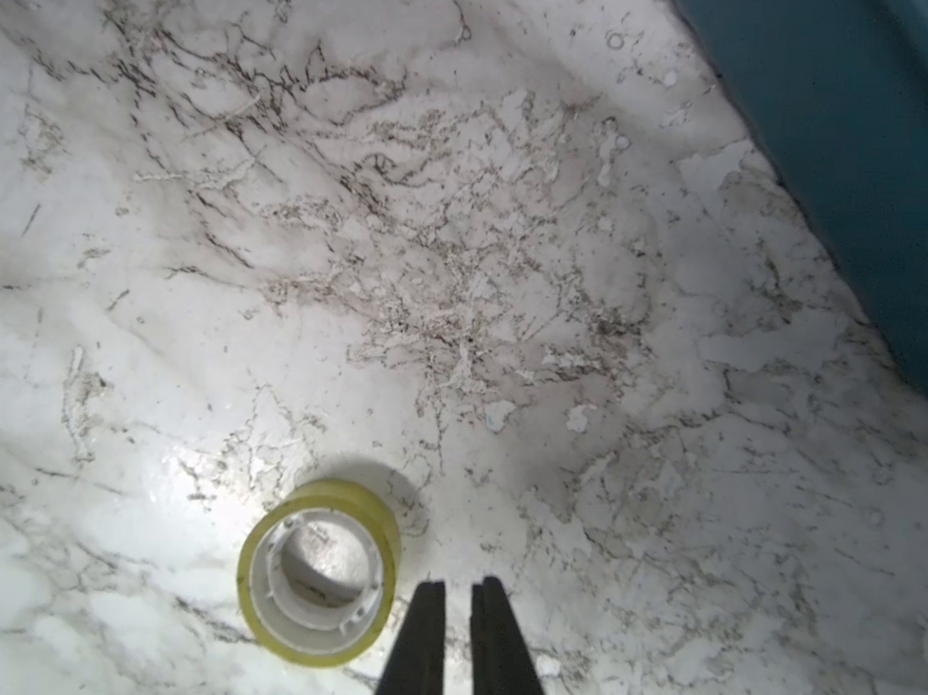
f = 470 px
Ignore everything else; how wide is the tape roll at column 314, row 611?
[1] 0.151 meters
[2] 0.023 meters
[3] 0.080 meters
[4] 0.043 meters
[4]
